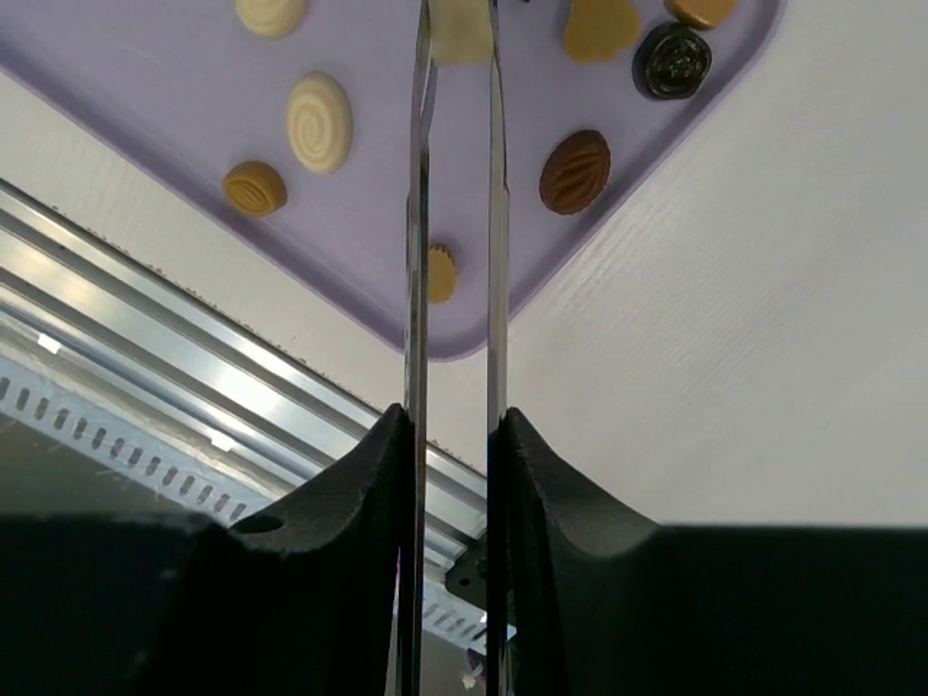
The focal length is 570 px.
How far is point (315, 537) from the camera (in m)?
0.06
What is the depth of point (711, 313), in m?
0.27
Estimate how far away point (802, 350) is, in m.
0.28
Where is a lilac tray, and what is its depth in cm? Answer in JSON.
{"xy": [166, 79], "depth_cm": 23.0}
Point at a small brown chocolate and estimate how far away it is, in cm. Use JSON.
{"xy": [574, 174], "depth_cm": 22.9}
